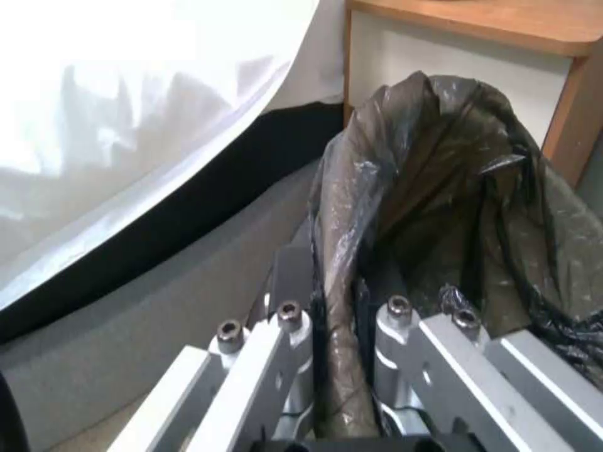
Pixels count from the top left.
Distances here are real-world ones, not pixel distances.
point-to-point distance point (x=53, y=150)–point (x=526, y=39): 54.6 cm
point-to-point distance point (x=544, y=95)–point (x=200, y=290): 56.1 cm
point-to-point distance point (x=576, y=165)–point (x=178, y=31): 66.7 cm
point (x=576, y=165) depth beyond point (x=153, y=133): 15.6 cm
